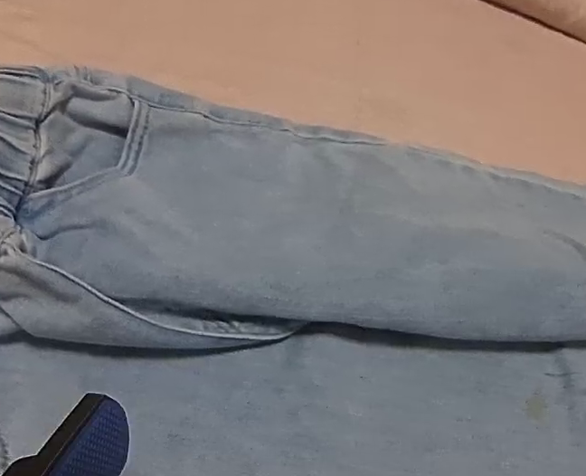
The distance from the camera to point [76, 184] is 25.5 centimeters.
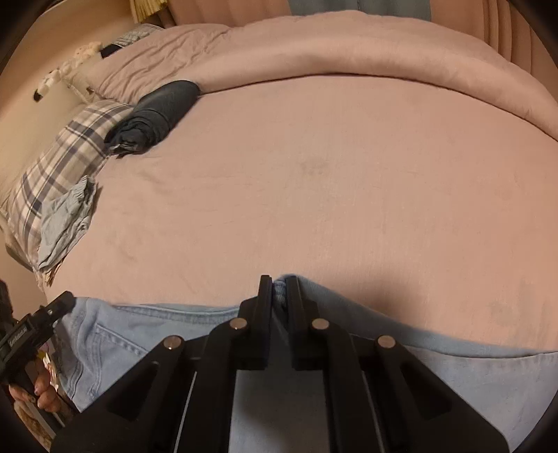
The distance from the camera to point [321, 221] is 19.0 centimeters.
